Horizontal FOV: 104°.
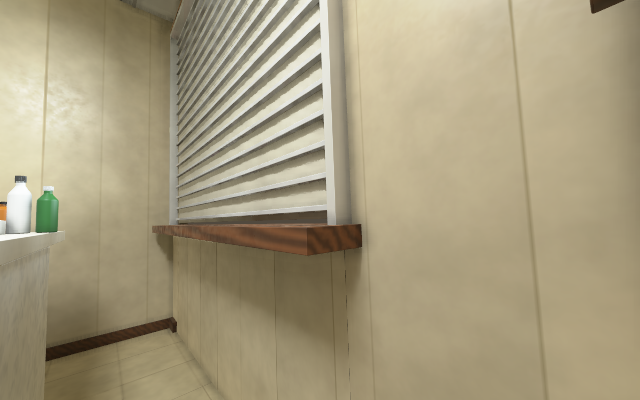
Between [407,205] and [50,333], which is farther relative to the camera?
[50,333]

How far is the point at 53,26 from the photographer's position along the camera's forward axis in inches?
71.04

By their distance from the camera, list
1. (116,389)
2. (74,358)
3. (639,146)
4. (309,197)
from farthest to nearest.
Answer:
(74,358)
(116,389)
(309,197)
(639,146)

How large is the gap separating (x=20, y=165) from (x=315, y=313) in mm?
2224

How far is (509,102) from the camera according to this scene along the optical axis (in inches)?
15.20

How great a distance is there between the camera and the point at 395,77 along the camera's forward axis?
53.9 centimetres

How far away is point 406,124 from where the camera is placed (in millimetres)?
517

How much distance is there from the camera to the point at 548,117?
0.352 metres

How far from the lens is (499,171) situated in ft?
1.294

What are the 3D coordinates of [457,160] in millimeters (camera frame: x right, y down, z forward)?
(240, -69, 441)

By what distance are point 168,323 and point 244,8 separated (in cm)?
231.2

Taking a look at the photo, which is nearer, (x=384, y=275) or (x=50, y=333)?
(x=384, y=275)

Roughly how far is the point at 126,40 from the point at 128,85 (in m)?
0.377

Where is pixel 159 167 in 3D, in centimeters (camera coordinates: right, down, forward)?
(-137.1, -27.8, 216.3)

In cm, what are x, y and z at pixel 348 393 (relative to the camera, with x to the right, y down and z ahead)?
(7.0, 47.7, 62.4)

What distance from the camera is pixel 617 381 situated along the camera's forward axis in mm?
301

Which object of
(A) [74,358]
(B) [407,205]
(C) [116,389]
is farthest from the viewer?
(A) [74,358]

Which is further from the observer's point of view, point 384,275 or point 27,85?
point 27,85

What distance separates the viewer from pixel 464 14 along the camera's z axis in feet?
1.434

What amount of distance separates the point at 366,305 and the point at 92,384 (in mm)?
1762

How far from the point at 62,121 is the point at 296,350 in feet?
7.445

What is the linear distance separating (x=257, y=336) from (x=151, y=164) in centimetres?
183.3

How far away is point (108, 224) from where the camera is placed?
6.294 feet
